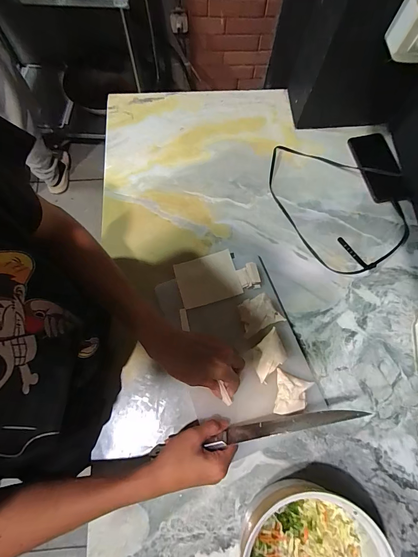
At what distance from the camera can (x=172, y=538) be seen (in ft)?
1.382

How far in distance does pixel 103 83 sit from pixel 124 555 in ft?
5.974

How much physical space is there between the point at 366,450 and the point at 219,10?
1.569 meters

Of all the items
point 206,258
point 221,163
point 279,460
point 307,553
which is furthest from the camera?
point 221,163

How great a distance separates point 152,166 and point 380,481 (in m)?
0.653

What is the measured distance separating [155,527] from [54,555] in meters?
1.014

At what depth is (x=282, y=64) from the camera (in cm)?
141.6

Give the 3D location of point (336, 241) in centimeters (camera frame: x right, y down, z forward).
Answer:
(23.7, -6.9, 56.9)

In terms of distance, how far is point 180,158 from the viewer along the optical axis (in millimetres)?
621

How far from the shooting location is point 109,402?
1.569 ft

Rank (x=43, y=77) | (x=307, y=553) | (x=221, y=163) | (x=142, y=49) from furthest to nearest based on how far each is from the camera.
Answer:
(x=43, y=77), (x=142, y=49), (x=221, y=163), (x=307, y=553)

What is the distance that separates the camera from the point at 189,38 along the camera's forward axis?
138.1 centimetres

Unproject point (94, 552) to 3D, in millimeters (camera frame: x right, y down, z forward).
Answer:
(-155, 372, 416)

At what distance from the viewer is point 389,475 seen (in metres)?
0.451

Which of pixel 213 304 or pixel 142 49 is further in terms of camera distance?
pixel 142 49

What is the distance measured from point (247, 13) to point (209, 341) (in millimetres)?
1434

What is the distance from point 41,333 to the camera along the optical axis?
13.31 inches

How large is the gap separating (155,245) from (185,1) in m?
1.265

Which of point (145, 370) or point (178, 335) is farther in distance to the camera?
point (145, 370)

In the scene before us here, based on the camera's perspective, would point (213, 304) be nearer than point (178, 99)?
Yes

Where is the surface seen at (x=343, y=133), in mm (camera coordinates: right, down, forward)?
(282, -305, 645)

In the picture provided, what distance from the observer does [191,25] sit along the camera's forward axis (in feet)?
4.362

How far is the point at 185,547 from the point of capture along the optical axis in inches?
16.44
